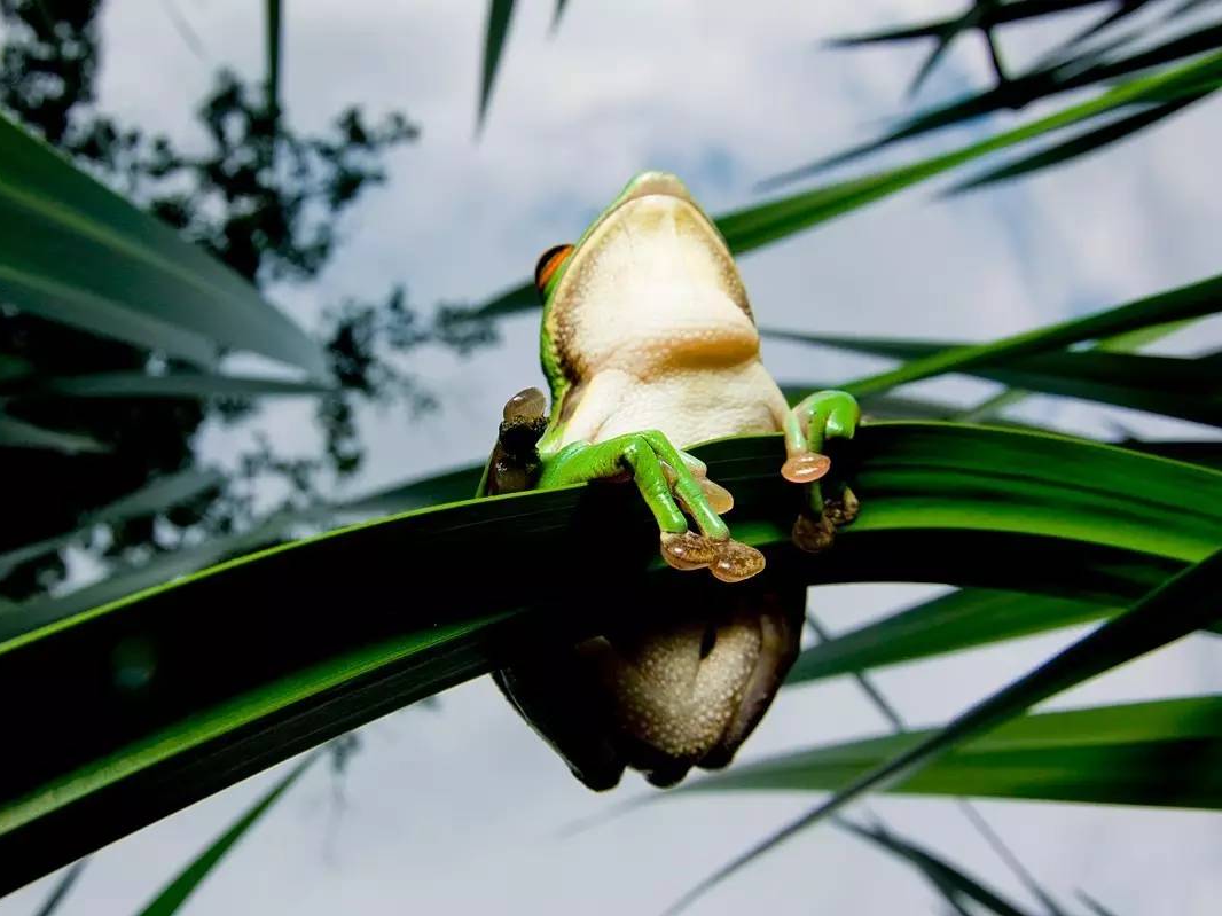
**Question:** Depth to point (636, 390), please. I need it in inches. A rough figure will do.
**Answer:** 7

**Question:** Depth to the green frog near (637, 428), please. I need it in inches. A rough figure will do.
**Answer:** 7

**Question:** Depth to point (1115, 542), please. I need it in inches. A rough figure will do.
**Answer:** 6

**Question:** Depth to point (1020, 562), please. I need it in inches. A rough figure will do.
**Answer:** 6

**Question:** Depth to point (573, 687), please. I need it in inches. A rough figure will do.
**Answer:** 7

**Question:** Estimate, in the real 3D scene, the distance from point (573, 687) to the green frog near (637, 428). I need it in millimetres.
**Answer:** 28

